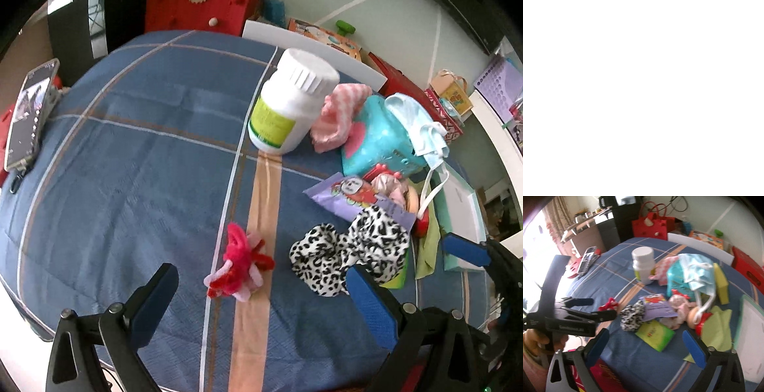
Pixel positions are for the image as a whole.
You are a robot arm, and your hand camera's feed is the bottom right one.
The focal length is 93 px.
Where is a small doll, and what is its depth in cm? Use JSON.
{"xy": [681, 310], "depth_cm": 17.1}
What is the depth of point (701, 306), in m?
0.14
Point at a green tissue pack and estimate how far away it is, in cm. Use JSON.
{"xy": [655, 335], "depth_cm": 15.8}
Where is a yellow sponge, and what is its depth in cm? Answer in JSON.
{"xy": [720, 283], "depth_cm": 13.6}
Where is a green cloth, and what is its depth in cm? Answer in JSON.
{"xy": [717, 332], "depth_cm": 14.1}
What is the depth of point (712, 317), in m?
0.15
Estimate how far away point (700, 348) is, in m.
0.07
